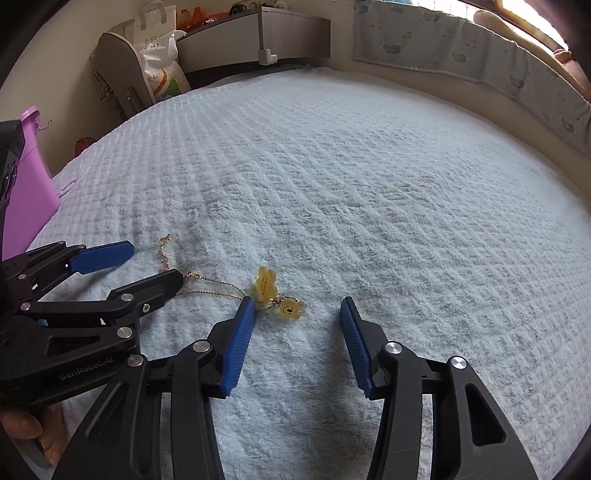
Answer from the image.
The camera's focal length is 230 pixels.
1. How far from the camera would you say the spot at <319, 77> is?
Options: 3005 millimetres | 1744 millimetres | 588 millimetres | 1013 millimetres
588 millimetres
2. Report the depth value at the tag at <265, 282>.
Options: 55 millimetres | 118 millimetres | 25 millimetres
118 millimetres
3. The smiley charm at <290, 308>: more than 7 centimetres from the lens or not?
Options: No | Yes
Yes
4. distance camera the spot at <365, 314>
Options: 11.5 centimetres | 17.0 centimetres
11.5 centimetres
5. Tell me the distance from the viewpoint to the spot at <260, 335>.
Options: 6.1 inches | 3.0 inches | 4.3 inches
4.3 inches
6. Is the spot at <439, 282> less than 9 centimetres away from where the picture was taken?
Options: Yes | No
No
